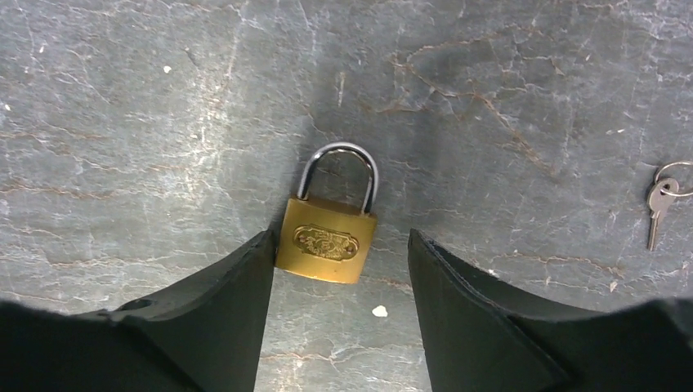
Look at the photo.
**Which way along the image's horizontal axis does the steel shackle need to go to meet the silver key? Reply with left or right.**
right

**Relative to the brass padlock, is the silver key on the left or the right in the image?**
right

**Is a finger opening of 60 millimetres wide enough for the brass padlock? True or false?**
true

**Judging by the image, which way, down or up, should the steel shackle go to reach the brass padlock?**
down

